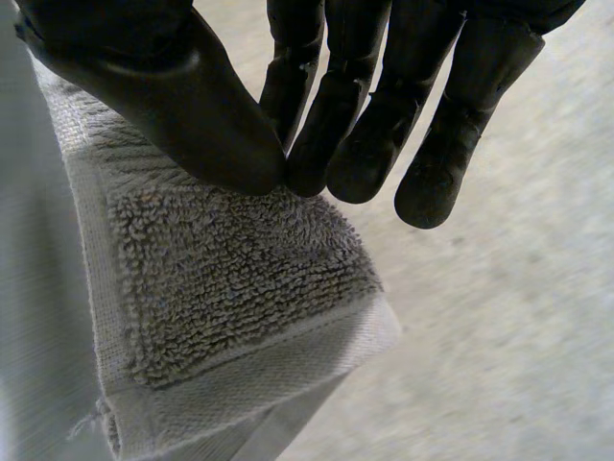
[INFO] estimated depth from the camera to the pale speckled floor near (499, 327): 52.1 centimetres
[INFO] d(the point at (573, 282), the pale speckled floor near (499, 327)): 12.3 centimetres
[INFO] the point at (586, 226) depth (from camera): 54.2 centimetres
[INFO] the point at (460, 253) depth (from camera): 55.1 centimetres
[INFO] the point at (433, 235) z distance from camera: 56.2 centimetres
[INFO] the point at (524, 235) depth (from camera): 54.7 centimetres
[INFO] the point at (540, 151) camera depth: 57.7 centimetres
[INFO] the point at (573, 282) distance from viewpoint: 52.4 centimetres
